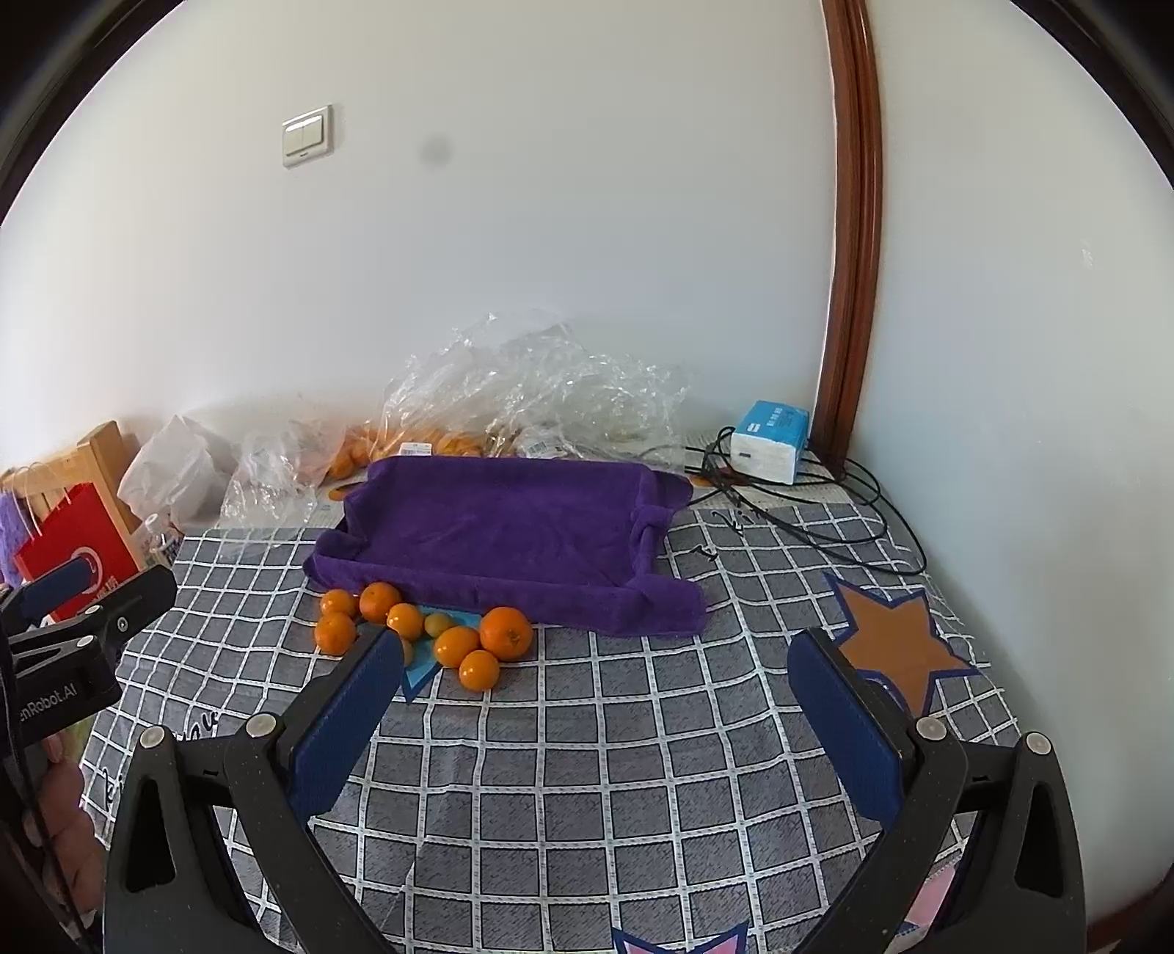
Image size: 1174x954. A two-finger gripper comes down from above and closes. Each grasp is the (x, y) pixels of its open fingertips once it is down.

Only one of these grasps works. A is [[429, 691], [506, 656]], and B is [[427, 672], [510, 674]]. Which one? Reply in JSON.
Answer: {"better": "B", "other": "finger_hits_object"}

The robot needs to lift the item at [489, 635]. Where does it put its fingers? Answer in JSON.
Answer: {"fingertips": [[431, 663], [538, 631]]}

